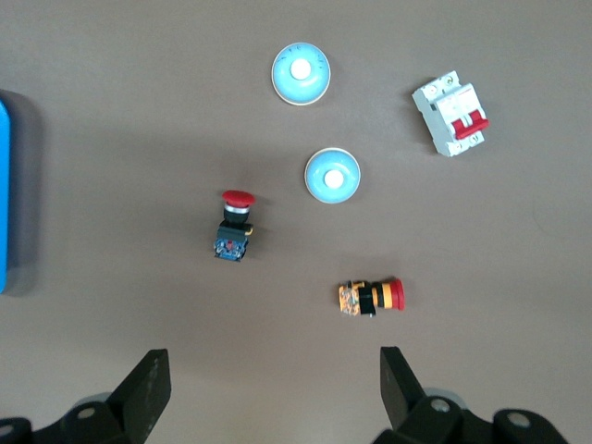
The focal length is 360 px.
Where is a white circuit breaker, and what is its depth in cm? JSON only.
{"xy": [449, 105], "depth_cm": 33.6}
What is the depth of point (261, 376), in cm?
49.2
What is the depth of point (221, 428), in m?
0.517
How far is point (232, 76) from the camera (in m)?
0.399
